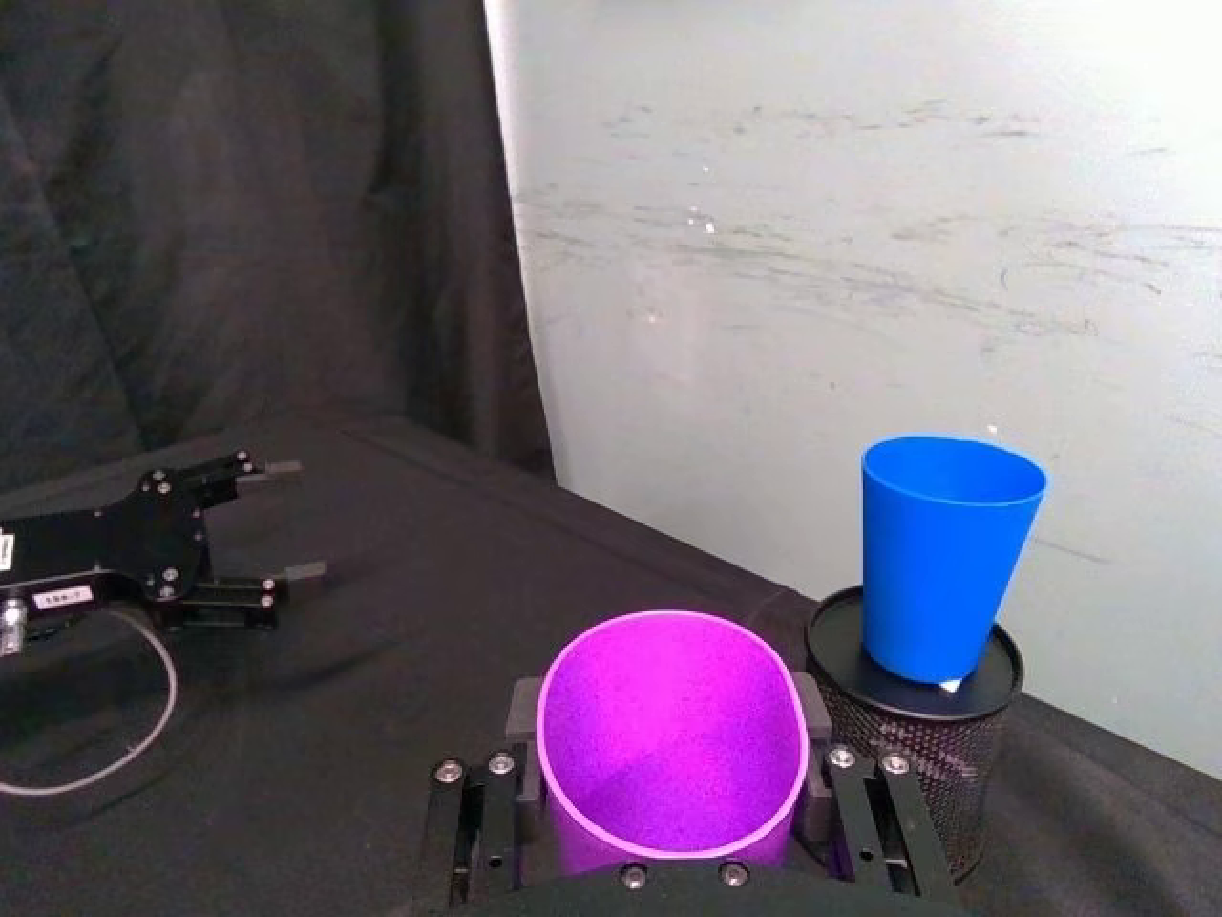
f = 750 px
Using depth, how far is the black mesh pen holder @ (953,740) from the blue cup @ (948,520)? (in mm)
85
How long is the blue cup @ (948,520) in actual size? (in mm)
94
